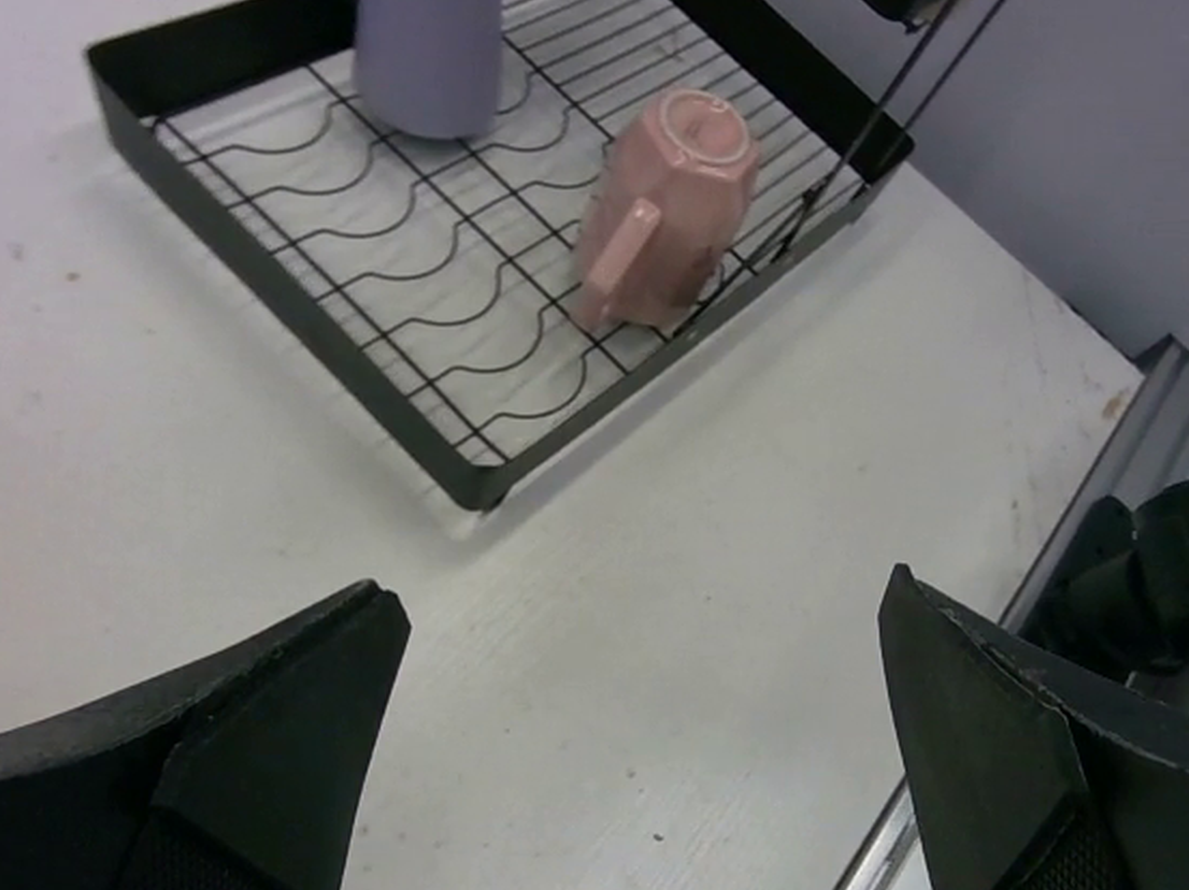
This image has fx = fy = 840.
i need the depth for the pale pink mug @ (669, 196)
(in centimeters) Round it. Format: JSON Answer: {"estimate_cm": 41}
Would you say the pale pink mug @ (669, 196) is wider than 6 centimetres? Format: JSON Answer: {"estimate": true}
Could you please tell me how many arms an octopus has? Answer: An octopus has eight arms.
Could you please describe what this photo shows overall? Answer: A dark wire rack with a raised rim sits on a white surface, holding an upside-down pink mug and part of a purple, cylindrical item. Two dark gripper fingers reach in from the bottom corners. A plain greyish wall and a metallic rail are visible towards the right.
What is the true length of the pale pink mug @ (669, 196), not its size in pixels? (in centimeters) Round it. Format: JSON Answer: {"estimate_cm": 13}
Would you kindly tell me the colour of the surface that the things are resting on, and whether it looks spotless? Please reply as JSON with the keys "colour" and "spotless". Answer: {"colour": "white", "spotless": false}
